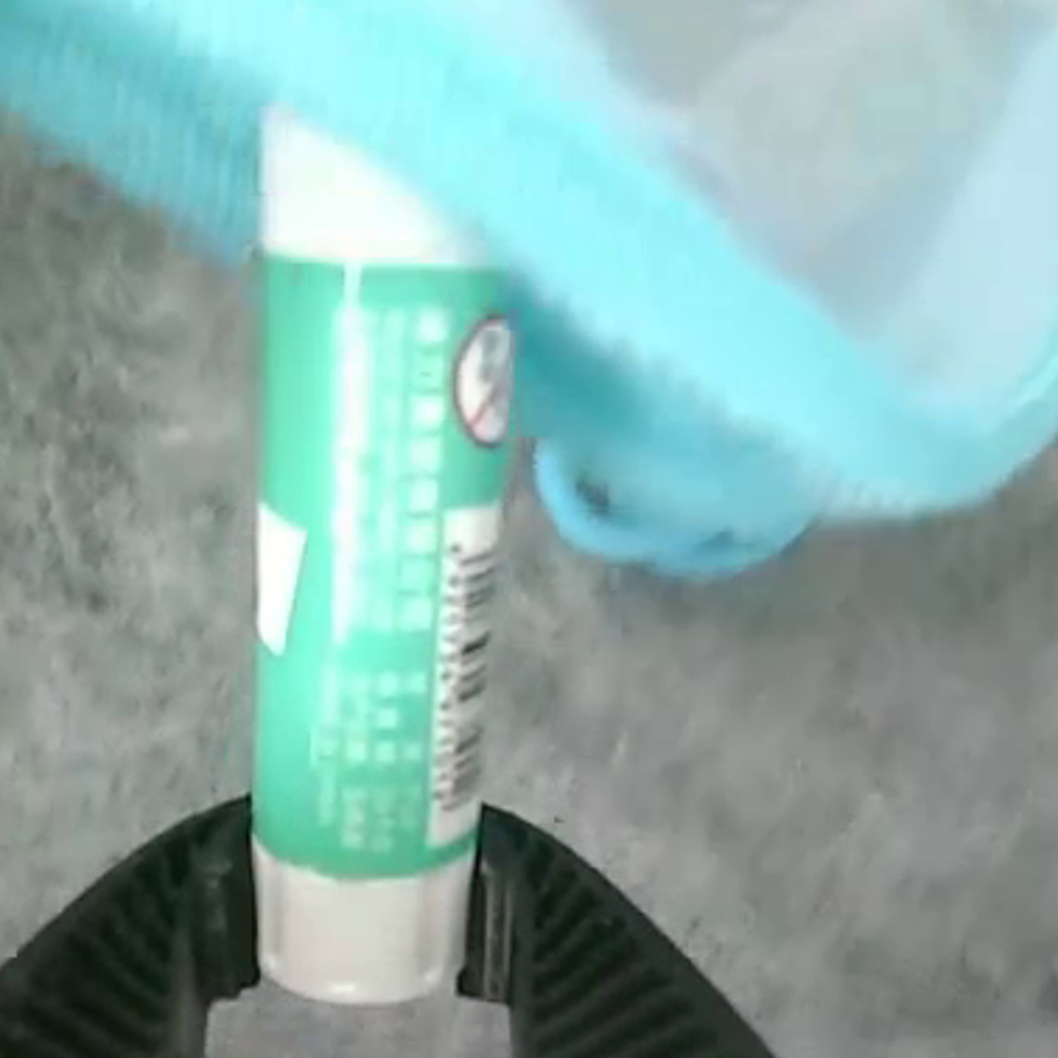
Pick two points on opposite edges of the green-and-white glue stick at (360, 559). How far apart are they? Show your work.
True span ≈ 2.0 cm
Edge pixels: (255, 559), (496, 561)
Apparent span = √((496 − 255)² + (561 − 559)²) = 241 px
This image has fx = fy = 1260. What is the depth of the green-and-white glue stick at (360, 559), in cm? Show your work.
Depth = focal length × true span ÷ apparent span = 1260 × 2.0 ÷ 241 = 10.5 cm
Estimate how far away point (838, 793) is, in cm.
21.5
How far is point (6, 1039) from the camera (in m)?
0.091
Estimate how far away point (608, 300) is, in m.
0.097
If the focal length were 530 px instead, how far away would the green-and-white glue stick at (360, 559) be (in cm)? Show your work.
Depth = focal length × true span ÷ apparent span = 530 × 2.0 ÷ 241 = 4.4 cm
